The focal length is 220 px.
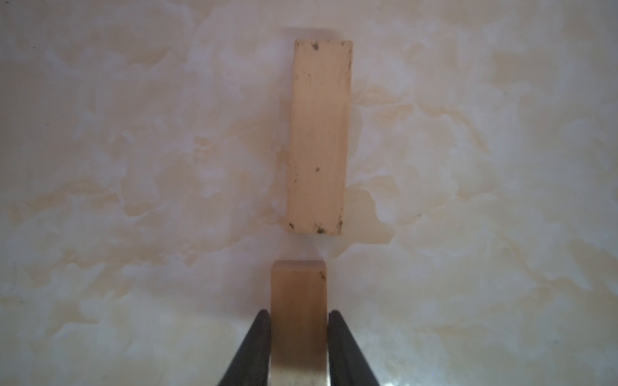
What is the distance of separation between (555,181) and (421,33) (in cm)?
8.9

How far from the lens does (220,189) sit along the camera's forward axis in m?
0.107

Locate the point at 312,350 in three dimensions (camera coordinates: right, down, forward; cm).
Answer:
(0.1, 5.6, 8.6)

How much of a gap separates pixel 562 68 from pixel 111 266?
231 millimetres

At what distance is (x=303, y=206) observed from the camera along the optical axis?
9.4 centimetres

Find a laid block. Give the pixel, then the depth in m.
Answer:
(318, 134), 0.094 m

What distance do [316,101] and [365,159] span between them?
0.035 meters

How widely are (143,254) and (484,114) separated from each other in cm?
17.4

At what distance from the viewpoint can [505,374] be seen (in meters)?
0.108

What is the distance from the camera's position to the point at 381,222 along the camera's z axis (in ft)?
0.352

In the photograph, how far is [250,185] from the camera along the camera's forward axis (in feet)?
0.352

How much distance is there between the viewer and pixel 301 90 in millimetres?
92

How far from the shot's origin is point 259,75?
0.352 feet

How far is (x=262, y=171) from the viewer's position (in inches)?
4.22

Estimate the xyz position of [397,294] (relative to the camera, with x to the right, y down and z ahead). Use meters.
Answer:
(0.041, 0.045, 0.107)

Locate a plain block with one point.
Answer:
[298,290]
